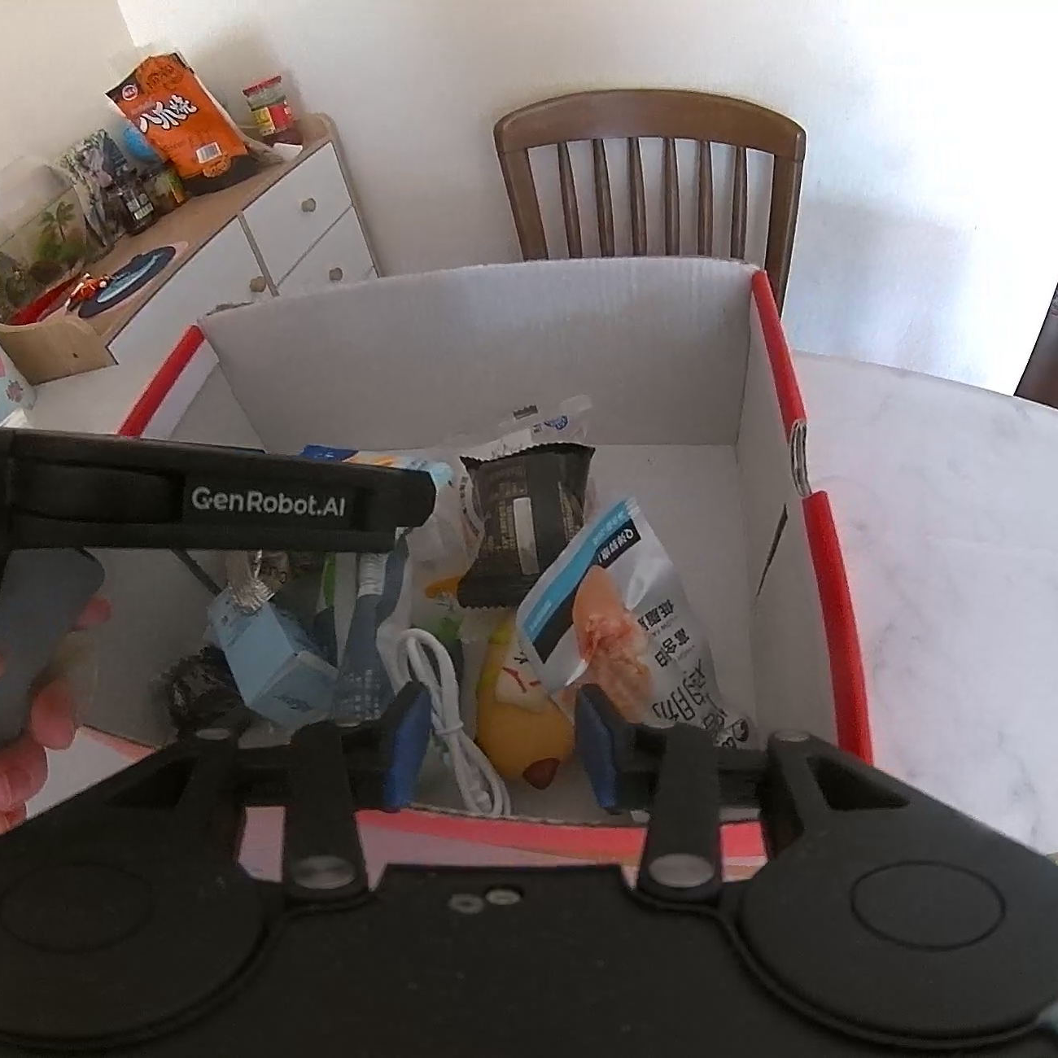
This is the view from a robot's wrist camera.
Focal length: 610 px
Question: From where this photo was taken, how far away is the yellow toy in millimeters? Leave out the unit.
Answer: 194

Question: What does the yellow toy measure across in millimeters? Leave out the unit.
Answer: 26

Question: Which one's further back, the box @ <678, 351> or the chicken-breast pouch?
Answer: box

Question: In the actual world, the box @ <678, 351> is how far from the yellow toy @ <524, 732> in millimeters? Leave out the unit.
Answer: 177

